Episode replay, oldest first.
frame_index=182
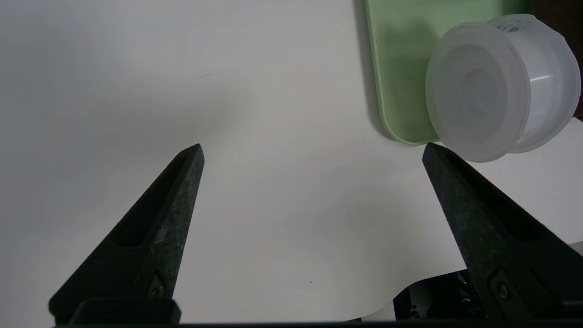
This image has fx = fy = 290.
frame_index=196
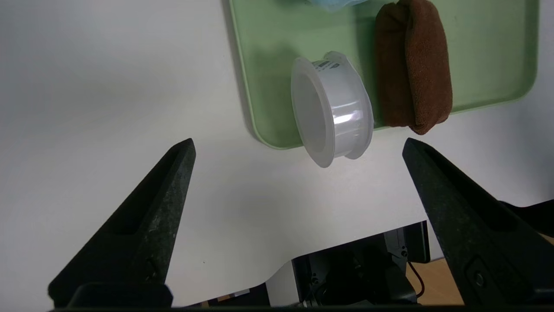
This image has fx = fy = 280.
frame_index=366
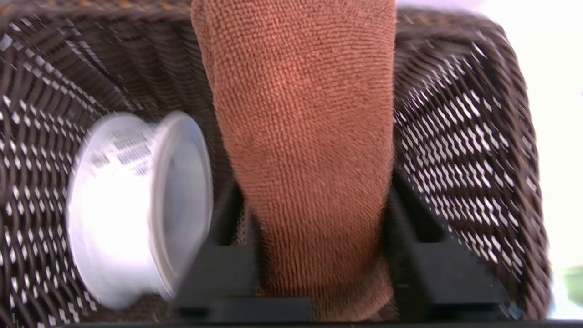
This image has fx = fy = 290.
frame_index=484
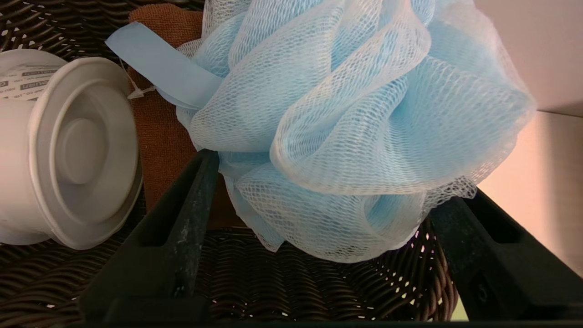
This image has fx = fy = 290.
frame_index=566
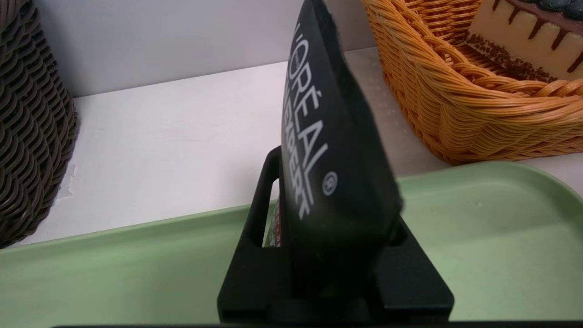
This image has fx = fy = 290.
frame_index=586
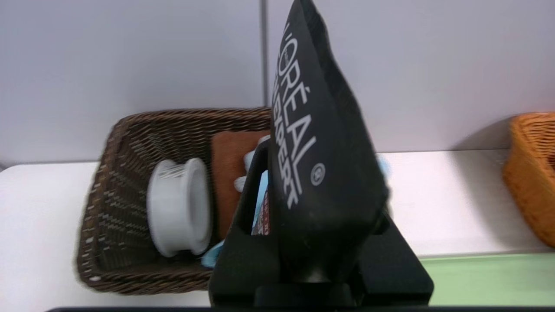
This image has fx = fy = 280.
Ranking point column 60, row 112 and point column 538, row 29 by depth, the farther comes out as point column 60, row 112.
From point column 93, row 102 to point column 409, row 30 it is 370mm.
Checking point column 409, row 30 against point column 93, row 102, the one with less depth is point column 409, row 30.
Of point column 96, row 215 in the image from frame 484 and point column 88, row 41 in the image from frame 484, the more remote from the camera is point column 88, row 41 in the image from frame 484.
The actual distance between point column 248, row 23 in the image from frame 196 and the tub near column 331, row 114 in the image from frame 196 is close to 152mm.
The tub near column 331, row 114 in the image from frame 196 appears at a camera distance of 226mm.
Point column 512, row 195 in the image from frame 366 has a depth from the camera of 170mm.
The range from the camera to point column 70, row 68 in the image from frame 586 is 301mm.
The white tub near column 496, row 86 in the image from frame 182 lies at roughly 199mm from the camera.
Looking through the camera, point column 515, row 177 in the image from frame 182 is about 303mm away.
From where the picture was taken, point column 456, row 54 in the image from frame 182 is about 227mm away.
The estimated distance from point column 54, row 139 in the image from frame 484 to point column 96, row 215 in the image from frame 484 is 52mm.
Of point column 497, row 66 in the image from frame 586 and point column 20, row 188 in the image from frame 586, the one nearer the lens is point column 497, row 66 in the image from frame 586.
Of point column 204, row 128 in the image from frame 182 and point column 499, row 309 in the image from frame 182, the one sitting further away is point column 204, row 128 in the image from frame 182.
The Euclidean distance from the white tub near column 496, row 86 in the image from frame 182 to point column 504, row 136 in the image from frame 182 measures 35mm.
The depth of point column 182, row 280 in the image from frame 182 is 278mm.
